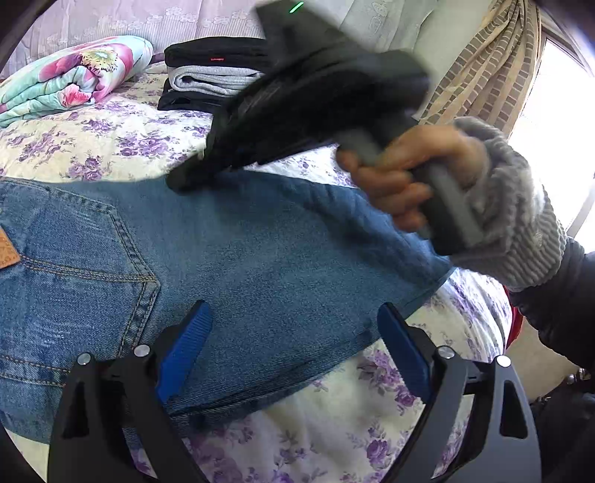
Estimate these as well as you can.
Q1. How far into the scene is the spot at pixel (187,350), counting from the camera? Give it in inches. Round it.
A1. Approximately 3 inches.

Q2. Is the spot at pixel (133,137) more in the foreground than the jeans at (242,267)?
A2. No.

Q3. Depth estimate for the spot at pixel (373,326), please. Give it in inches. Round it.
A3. The depth is 6 inches.

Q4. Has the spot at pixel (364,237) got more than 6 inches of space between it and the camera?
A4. Yes.

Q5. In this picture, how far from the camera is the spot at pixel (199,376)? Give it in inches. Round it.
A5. It's about 4 inches away.

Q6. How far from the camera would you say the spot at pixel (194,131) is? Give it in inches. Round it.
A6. Roughly 10 inches from the viewpoint.

